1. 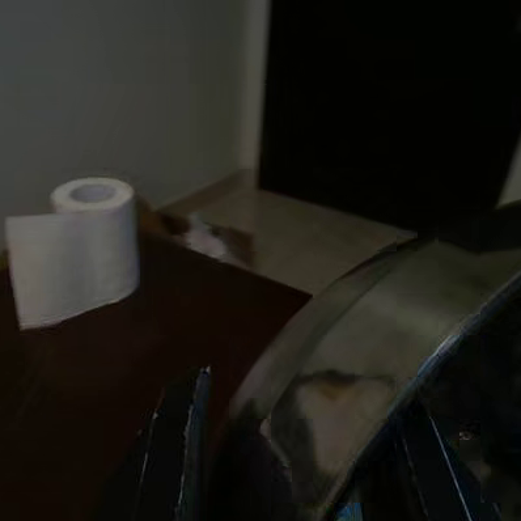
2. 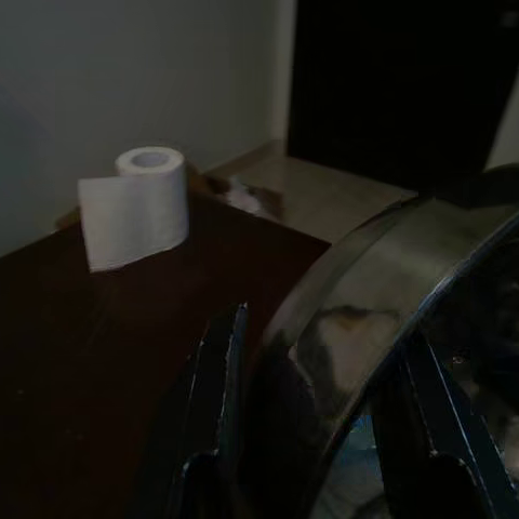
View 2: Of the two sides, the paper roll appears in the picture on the left.
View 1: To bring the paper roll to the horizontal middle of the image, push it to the right.
